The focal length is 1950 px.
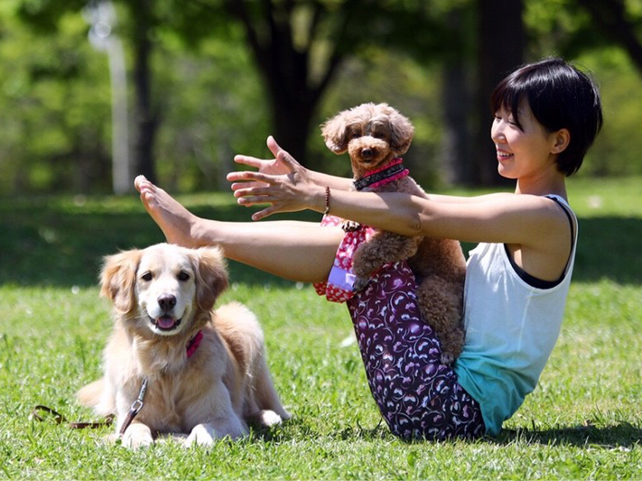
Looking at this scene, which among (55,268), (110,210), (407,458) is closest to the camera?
(407,458)

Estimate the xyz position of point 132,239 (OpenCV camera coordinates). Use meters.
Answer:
(-2.45, -0.01, 25.29)

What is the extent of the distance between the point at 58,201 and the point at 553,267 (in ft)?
87.6

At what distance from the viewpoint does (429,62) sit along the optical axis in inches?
1750

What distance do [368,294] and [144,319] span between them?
3.96 feet

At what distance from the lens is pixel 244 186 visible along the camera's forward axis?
8956 mm

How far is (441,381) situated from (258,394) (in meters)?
2.11

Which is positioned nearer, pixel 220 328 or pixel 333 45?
pixel 220 328

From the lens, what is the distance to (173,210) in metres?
9.83

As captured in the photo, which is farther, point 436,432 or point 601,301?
point 601,301

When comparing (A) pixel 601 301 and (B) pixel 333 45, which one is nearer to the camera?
(A) pixel 601 301

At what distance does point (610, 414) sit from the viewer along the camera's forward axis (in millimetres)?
10941

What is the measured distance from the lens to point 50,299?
62.8 ft

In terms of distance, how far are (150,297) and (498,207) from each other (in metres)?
1.79

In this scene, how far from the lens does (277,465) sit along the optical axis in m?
8.58

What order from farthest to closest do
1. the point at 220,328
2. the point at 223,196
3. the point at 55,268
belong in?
the point at 223,196, the point at 55,268, the point at 220,328

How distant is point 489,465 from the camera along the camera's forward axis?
836 centimetres

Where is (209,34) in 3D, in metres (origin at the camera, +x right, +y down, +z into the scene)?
(-2.84, -5.22, 49.37)

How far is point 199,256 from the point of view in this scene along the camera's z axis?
9724 mm

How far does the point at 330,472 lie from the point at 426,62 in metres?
36.4

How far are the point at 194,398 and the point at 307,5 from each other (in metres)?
33.9

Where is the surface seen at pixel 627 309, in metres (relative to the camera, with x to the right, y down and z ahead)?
(2.88, 0.65, 18.32)

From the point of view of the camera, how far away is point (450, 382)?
9.35 m
